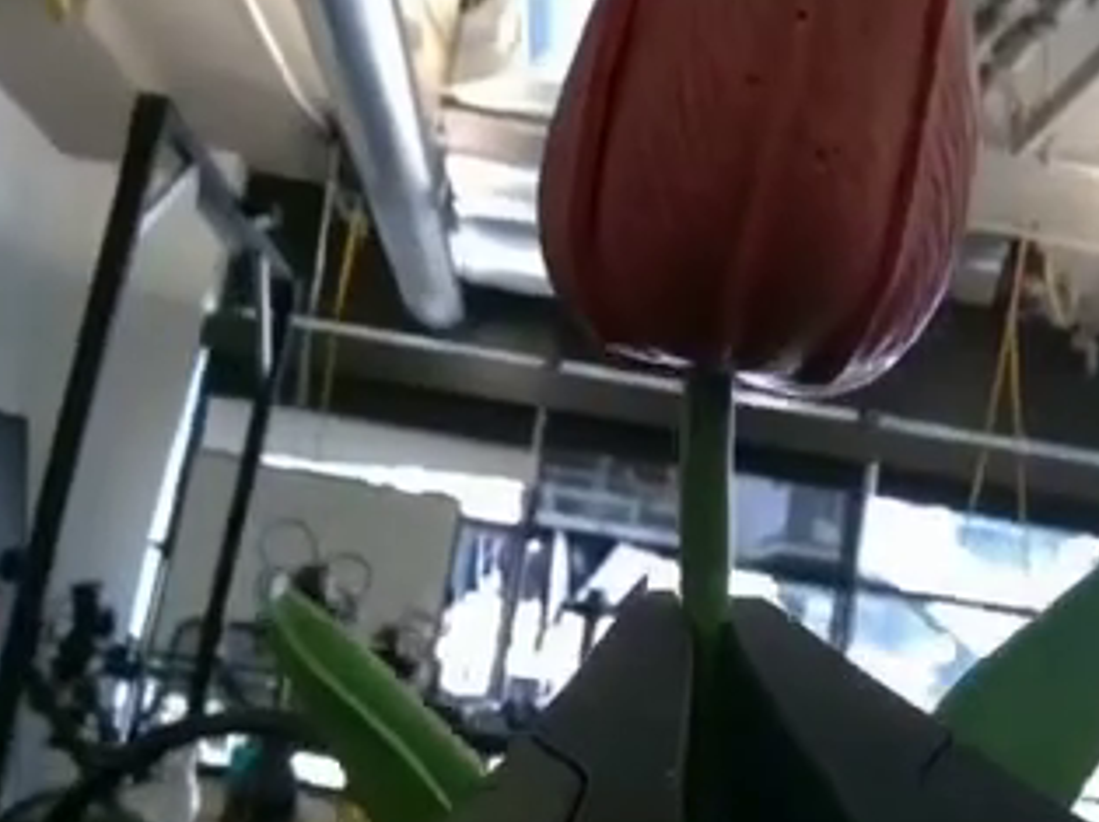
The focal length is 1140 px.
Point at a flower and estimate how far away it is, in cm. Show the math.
Position in the image: (750, 120)
Edge pixels: (572, 66), (979, 140)
Size in pixels = √((979 − 572)² + (140 − 66)²) = 414 px
Physical size ≈ 3.8 cm
Depth = focal length × physical size ÷ size in pixels = 1140 × 3.8 ÷ 414 = 10.5 cm
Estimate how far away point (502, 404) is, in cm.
427.7
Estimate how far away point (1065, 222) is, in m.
3.761
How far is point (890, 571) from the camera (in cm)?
436.4
